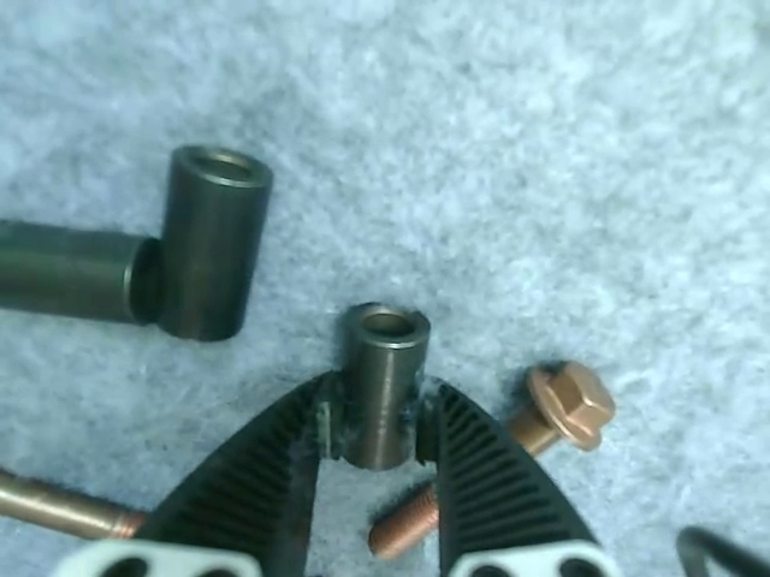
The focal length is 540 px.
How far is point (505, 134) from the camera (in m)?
0.10
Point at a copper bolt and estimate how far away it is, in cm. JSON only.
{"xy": [36, 501], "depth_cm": 13.5}
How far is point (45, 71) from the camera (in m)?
0.10
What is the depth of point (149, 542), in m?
0.07
